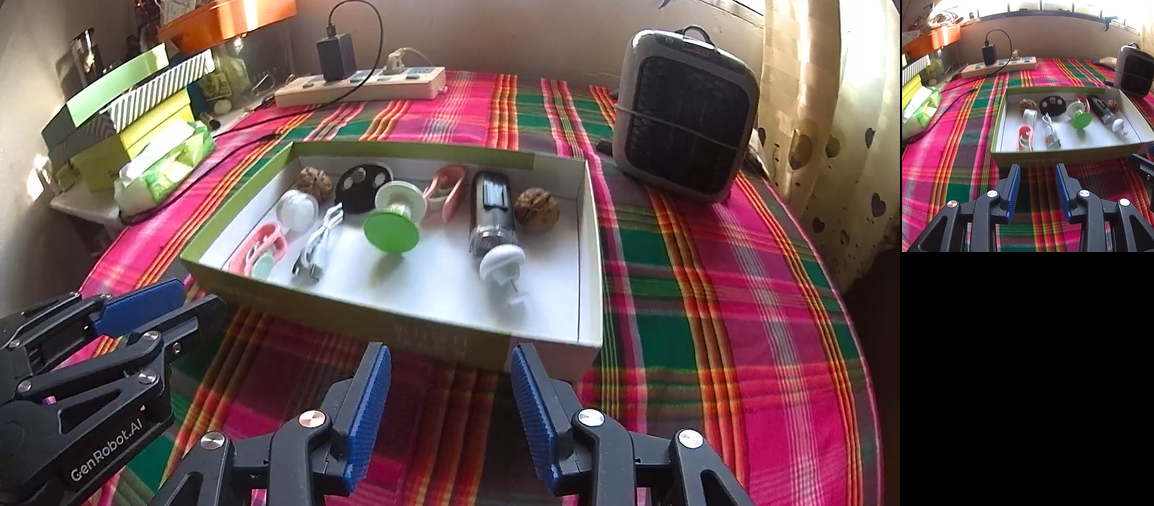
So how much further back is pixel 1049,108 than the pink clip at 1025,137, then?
Roughly 36 millimetres.

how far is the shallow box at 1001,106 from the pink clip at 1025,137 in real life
Roughly 67 millimetres.

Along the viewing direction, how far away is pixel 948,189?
Roughly 147 millimetres.

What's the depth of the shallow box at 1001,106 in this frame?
Roughly 216 millimetres.

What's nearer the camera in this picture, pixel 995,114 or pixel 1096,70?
Pixel 995,114.

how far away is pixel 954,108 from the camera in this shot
Roughly 282 millimetres.

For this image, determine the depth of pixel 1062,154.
Roughly 145 millimetres.

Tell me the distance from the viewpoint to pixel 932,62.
Roughly 384 millimetres.

